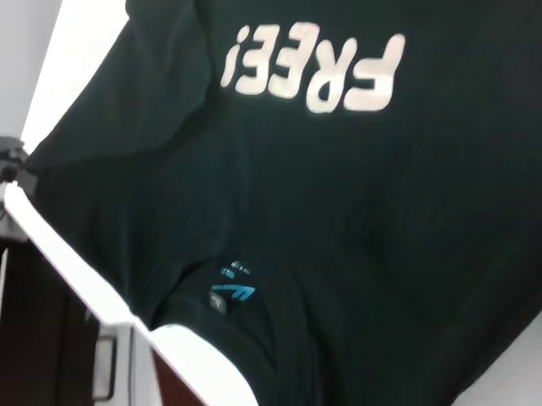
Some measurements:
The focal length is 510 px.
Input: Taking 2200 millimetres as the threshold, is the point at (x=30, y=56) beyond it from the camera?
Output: no
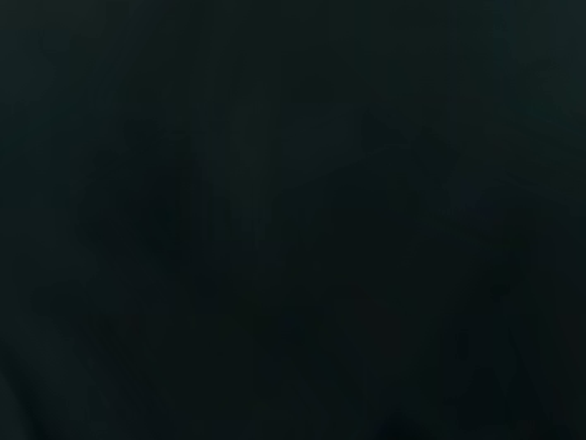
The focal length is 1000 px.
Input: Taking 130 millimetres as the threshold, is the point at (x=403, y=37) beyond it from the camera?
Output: yes
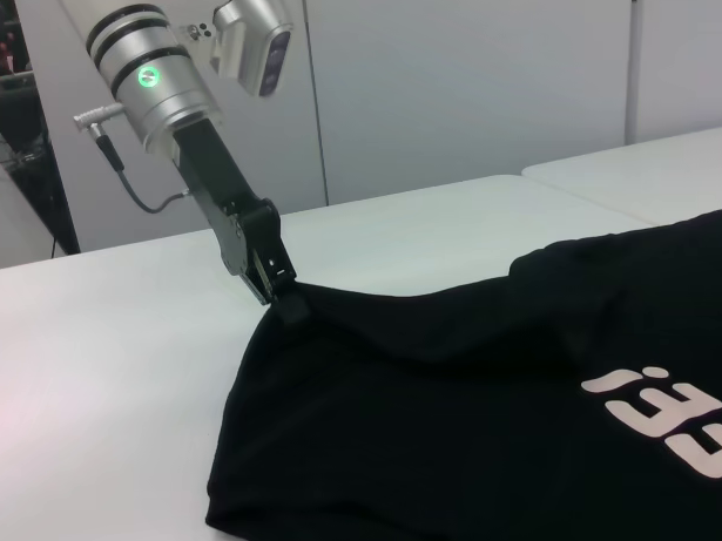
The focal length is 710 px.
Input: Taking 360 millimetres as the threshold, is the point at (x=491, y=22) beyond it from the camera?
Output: yes
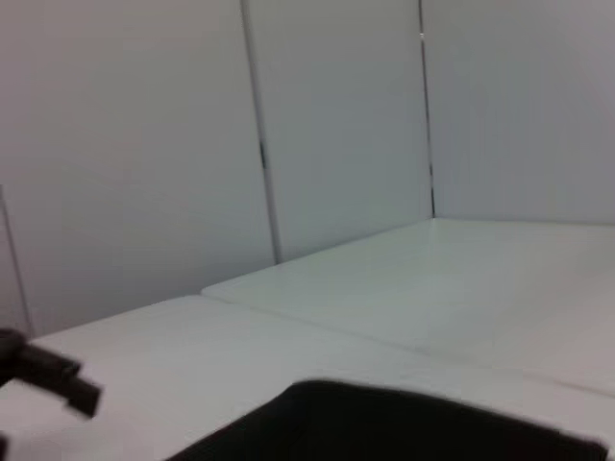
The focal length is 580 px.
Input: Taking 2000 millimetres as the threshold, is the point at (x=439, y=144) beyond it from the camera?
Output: no
